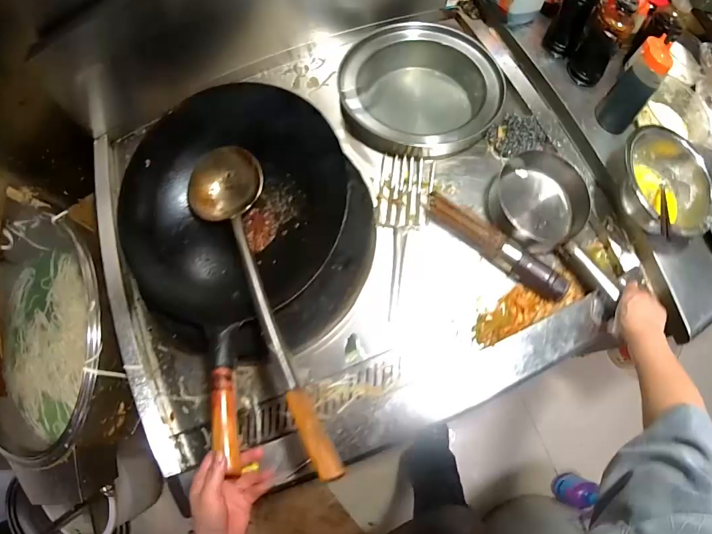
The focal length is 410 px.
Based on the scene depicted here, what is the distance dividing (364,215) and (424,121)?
0.33m

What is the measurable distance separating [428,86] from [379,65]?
201 mm

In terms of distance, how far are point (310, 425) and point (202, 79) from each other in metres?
0.76

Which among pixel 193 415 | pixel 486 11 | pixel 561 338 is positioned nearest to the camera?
pixel 561 338

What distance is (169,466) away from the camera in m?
0.58

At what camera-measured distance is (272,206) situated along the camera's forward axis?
0.67 metres

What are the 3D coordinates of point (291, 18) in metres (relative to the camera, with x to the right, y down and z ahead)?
(-0.174, -0.584, 0.849)

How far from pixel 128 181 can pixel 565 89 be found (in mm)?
801

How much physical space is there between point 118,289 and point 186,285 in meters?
0.21

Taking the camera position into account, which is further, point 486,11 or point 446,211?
point 486,11

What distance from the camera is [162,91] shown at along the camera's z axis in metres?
0.81

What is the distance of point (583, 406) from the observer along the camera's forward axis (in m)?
1.36

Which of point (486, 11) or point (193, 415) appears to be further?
point (486, 11)

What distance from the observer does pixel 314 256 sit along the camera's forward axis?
0.58 metres

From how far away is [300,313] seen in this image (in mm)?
582

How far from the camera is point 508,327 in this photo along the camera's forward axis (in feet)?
2.00

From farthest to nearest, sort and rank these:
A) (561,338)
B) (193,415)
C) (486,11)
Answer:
(486,11) → (193,415) → (561,338)

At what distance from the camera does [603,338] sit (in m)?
0.58

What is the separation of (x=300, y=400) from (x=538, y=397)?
120.9 centimetres

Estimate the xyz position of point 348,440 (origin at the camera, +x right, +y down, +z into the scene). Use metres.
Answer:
(-0.017, 0.251, 0.562)

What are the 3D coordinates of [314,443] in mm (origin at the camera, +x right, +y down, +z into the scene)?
(-51, 194, 426)

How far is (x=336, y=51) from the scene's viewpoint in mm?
862

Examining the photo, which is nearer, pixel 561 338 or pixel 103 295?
pixel 561 338
